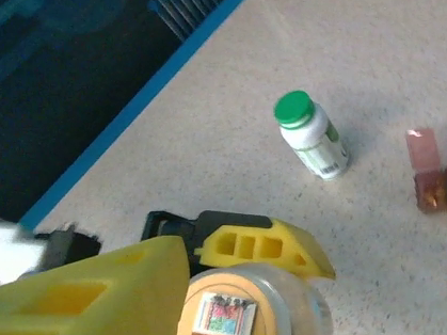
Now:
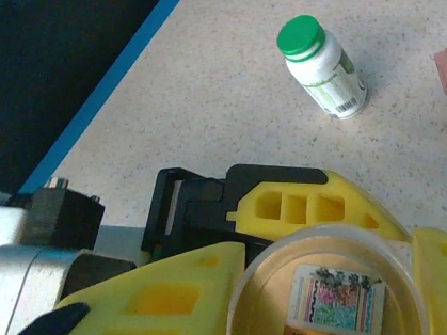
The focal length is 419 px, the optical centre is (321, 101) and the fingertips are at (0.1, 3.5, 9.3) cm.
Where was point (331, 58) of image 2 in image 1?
[318, 128]
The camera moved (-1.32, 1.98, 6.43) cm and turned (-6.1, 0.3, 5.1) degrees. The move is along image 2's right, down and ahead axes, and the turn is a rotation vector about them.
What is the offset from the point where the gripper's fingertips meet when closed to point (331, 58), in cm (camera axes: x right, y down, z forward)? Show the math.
In image 1: (318, 128)
Lens distortion: small
Without the rotation = (318, 128) rotated by (6.1, -0.3, -5.1) degrees = (316, 84)
Parallax in y = 84 - 58 = 26 px
Pixels from centre = 84 - 101 = -17 px
Depth = (focal length · move down - pixels from centre · move ahead) / parallax = (419 · 1.98 - (-17) · 6.43) / 26 = (829.62 - (-109.31)) / 26 = 938.93 / 26 = 36.1 cm
Right of the camera = (x - centre x) · depth / focal length = (331 - 321) · 36.1 / 419 = 0.9 cm
Down from the camera = (y - centre y) · depth / focal length = (58 - 101) · 36.1 / 419 = -3.7 cm
From the fingertips = (right, down, depth) - fingertips = (0.9, -3.7, 36.1) - (0.1, 3.5, 9.3) = (0.8, -7.2, 26.8) cm
Would the fingertips close on that exact spot? no
